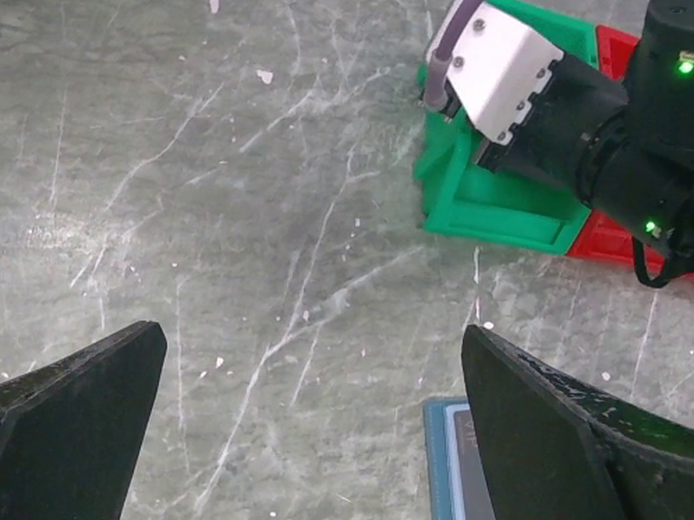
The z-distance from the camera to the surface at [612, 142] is 29.2 centimeters.
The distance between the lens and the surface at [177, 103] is 39.8 centimeters.
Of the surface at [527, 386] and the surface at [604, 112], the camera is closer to the surface at [527, 386].
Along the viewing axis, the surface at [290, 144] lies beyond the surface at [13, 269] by 8.2 centimeters.
